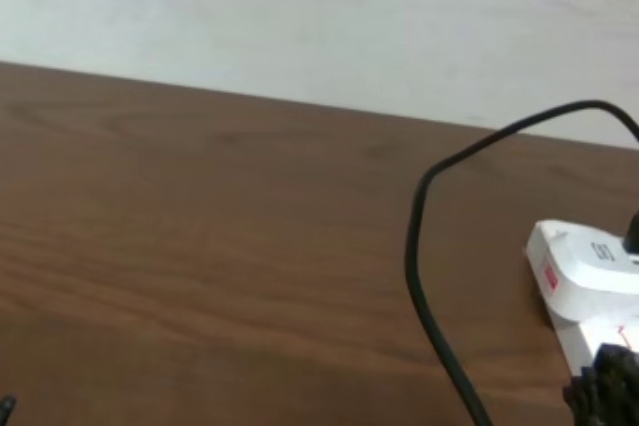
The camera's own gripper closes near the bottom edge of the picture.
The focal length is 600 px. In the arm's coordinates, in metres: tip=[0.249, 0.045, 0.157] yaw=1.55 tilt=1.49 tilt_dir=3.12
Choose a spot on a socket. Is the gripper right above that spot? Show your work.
Socket: at (608, 295)
Where the gripper would land: below the picture
Offset right in the picture ≈ 0.185 m
Offset up in the picture ≈ 0.187 m
Picture right, in the arm's axes = (cos(yaw), sin(yaw)) = (cos(1.55), sin(1.55)) = (0.021, 1.000)
Picture up, in the arm's axes = (-sin(yaw), cos(yaw)) = (-1.000, 0.021)
Move = offset right · picture right + offset up · picture up = 0.185 · (0.021, 1.000) + 0.187 · (-1.000, 0.021) = (-0.183, 0.189) m
New position = tip + move = (0.249, 0.045) + (-0.183, 0.189) = (0.066, 0.234) m
Length of the move = √((-0.183)² + 0.189²) = 0.263 m
Lined up (within 0.02 m)? 0.263 ≥ 0.02, so no
